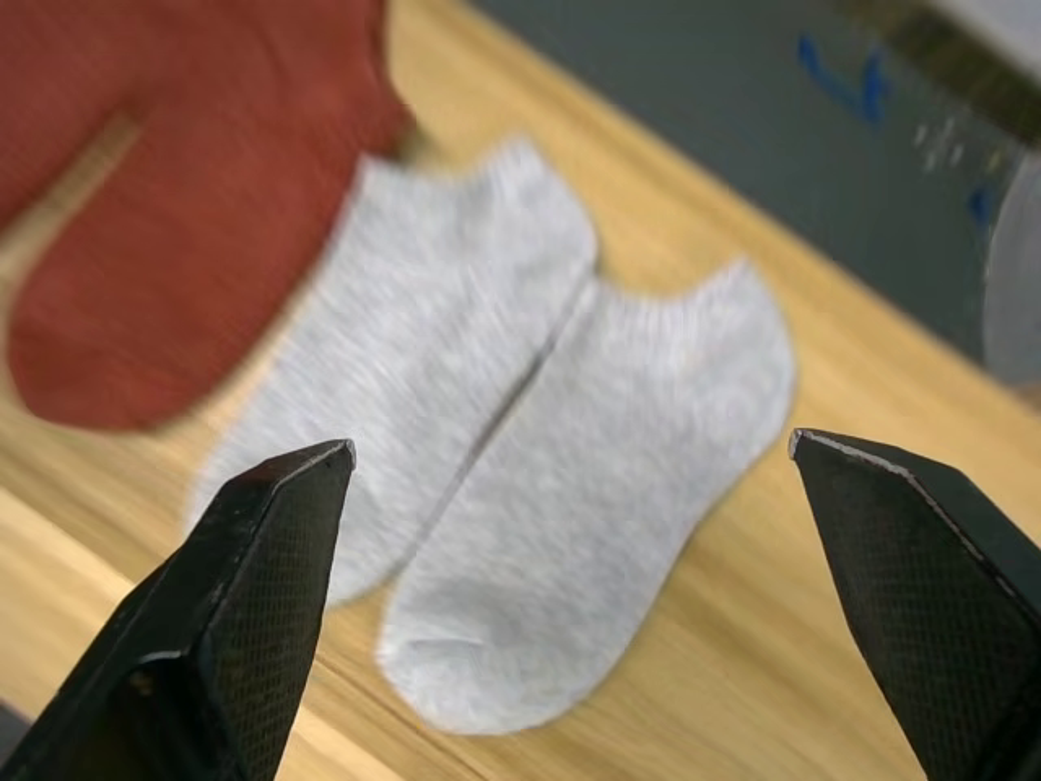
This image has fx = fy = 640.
The outer light grey sock at x=656, y=399 is approximately 7.8 centimeters in width.
The longest visible dimension of the outer light grey sock at x=656, y=399 is 19.9 centimeters.
From where the picture was taken, the outer light grey sock at x=656, y=399 is about 23.6 centimeters away.
